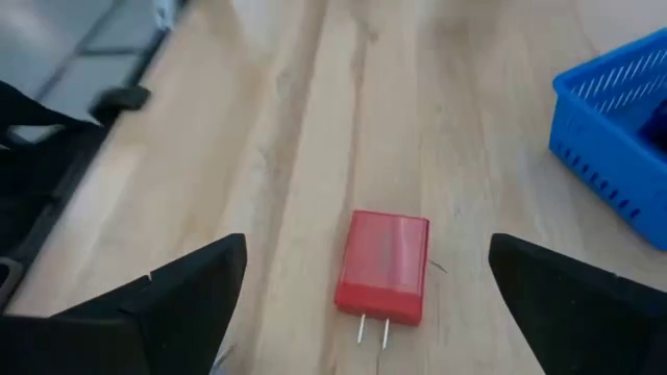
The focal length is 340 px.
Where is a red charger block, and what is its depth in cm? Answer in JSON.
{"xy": [380, 280], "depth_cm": 17.0}
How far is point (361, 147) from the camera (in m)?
0.25
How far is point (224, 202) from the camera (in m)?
0.25
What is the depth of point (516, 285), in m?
0.09
